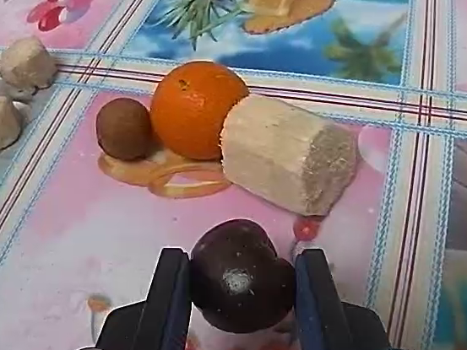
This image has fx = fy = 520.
<question>How broad is the dark purple fruit at x=241, y=293, in cm?</question>
<answer>2.3 cm</answer>
